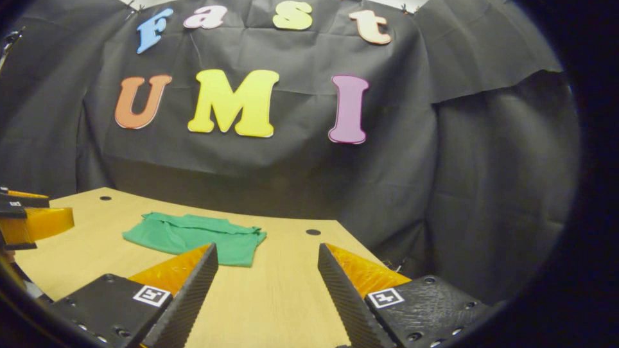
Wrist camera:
- Which is farther away in this picture, the spot at (150, 216) or the spot at (375, 179)?
- the spot at (375, 179)
- Where along the depth axis is the spot at (414, 81), counting from the camera?
- roughly 79.8 cm
- At what distance from the camera does the spot at (174, 161) appear?
- roughly 69.5 cm
- I want to know how far the spot at (375, 179) is from the spot at (174, 161).
- roughly 82.5 cm
